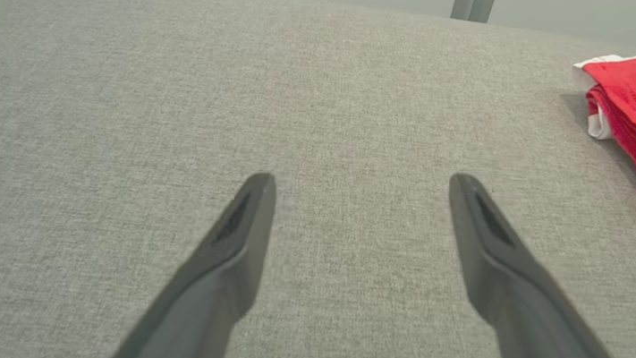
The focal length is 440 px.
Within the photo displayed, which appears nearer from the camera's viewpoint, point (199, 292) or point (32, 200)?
point (199, 292)

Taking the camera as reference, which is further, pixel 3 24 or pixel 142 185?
pixel 3 24

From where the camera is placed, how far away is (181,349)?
0.07 meters

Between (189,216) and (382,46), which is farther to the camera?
(382,46)

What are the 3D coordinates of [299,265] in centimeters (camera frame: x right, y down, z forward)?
(-0.7, 3.5, 18.2)

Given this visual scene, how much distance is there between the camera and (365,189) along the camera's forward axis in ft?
0.70

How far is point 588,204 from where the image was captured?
216 mm

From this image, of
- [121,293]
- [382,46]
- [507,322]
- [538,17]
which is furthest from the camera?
[538,17]

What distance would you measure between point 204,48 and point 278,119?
9.3 centimetres

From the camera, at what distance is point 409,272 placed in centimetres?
18.3

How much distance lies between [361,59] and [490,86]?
0.09m

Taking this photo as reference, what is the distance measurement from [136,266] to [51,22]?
227mm

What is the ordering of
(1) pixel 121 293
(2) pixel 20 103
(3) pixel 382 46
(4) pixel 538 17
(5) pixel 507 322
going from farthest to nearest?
(4) pixel 538 17, (3) pixel 382 46, (2) pixel 20 103, (1) pixel 121 293, (5) pixel 507 322

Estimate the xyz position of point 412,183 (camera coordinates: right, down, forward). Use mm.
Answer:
(48, 2, 219)

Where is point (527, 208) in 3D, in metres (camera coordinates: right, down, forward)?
(0.104, 0.015, 0.212)

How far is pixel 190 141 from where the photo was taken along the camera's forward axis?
8.99 inches

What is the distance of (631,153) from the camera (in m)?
0.23

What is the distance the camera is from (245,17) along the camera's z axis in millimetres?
343

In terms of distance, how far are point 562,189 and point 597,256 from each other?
43mm

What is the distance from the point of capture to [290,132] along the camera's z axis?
0.785ft

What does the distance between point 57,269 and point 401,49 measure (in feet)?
0.84

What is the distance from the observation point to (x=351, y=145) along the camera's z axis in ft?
0.77

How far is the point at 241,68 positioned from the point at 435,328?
19.6cm
